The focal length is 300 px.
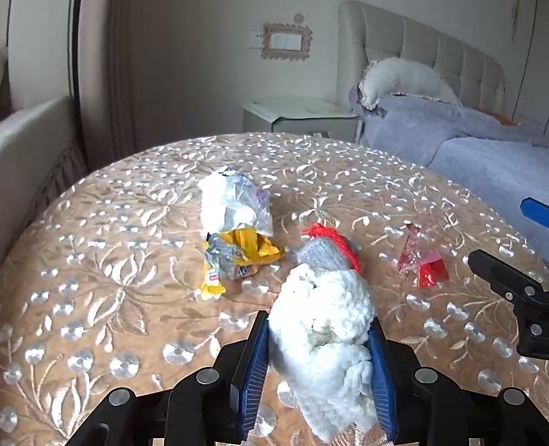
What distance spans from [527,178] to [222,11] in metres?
1.463

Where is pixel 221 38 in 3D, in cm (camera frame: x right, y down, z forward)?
(-28.0, -88.1, 122.2)

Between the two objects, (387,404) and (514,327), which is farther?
(514,327)

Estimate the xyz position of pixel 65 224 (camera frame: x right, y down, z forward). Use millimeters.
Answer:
(-294, -5, 345)

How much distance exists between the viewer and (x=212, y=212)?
0.319 m

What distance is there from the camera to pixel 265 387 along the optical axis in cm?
18.9

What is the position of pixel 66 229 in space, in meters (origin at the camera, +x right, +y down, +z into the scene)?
(-0.284, 0.002, 0.337)

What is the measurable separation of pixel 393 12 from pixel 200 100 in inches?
50.09

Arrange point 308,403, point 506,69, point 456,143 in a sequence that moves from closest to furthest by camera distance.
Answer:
1. point 308,403
2. point 456,143
3. point 506,69

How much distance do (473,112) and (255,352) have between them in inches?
79.89

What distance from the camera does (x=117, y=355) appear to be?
0.200 metres

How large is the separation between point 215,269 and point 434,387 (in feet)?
0.695

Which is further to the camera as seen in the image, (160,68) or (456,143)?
(160,68)

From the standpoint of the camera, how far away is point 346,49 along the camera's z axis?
54.21 inches

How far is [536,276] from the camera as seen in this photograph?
0.282 meters

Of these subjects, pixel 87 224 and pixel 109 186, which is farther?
pixel 109 186

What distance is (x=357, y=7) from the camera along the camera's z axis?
1.278 m

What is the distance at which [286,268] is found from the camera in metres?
0.296

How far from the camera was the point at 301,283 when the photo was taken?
108 mm

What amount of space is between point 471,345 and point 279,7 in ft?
5.187

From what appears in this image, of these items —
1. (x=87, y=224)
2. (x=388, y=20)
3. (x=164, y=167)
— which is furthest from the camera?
(x=388, y=20)

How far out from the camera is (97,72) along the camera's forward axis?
0.696 meters

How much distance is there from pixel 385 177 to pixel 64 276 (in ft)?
1.651
